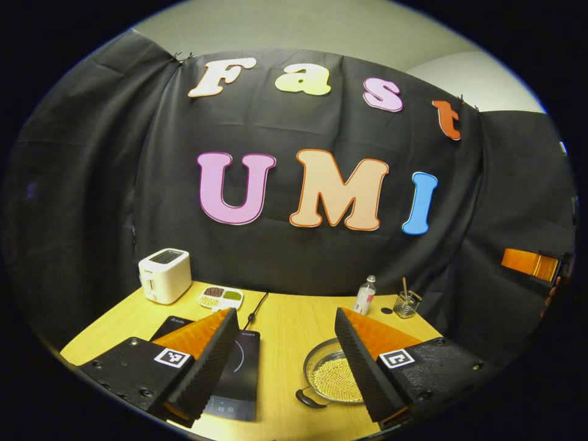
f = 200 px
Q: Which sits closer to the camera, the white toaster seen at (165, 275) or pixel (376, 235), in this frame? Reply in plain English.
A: Of the white toaster seen at (165, 275) and pixel (376, 235), the shallower in depth is the white toaster seen at (165, 275).
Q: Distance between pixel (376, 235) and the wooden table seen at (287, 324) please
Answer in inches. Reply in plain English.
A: Taking depth into account, pixel (376, 235) and the wooden table seen at (287, 324) are 19.0 inches apart.
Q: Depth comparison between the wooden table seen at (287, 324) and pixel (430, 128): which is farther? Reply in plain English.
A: Comparing the wooden table seen at (287, 324) with pixel (430, 128), the object at greater depth is pixel (430, 128).
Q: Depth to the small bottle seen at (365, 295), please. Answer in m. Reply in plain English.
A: From the viewpoint of this photo, the small bottle seen at (365, 295) is 0.573 meters away.
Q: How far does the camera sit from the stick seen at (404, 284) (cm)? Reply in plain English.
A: From the viewpoint of this photo, the stick seen at (404, 284) is 64.4 centimeters away.
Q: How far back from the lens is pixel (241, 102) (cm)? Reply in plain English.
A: From the lens, pixel (241, 102) is about 62.8 centimeters away.
